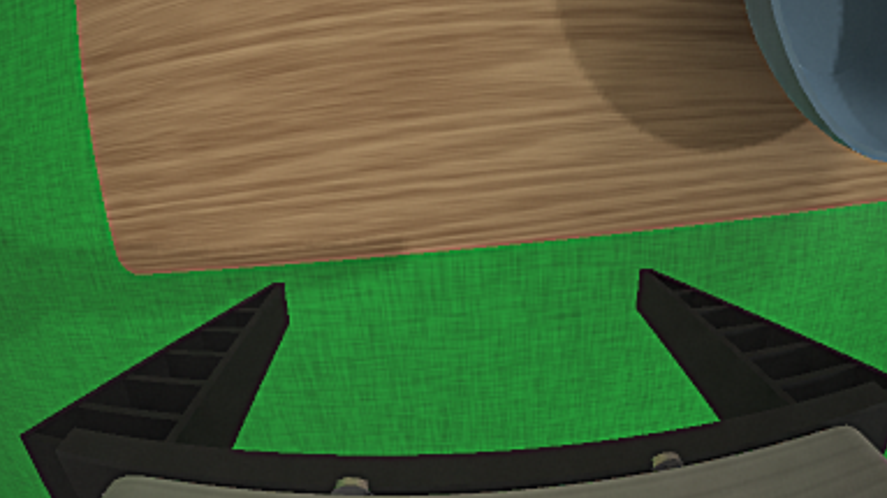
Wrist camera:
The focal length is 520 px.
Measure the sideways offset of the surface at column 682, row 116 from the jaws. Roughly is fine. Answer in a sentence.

The horizontal offset in the image from the tool tip to the surface at column 682, row 116 is 3 inches right.

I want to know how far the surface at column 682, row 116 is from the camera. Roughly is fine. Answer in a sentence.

Seen from the camera, the surface at column 682, row 116 lies at a depth of 6 inches.

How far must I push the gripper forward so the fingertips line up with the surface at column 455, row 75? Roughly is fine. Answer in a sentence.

To be level with the surface at column 455, row 75, the gripper must still advance 2 inches.

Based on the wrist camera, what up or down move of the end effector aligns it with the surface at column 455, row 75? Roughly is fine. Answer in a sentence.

In the gripper frame, the vertical correction needed to align with the surface at column 455, row 75 is 2 inches up.

